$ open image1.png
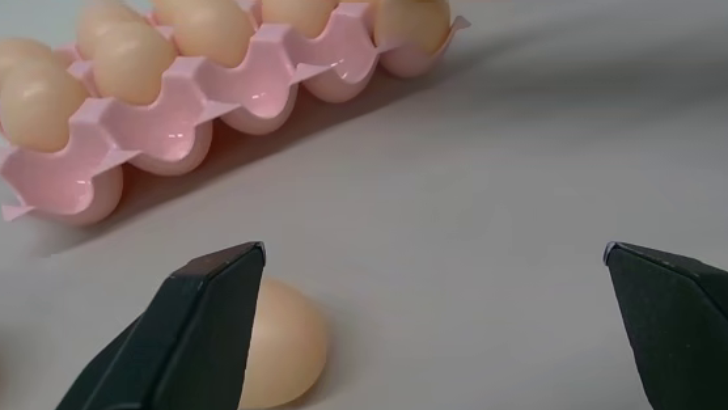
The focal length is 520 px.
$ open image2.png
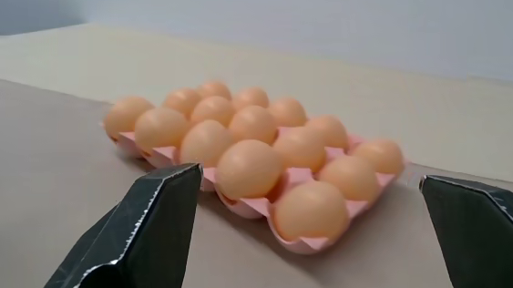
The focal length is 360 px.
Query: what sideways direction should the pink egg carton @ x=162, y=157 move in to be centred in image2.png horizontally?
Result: right
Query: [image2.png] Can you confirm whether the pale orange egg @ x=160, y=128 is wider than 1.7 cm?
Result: yes
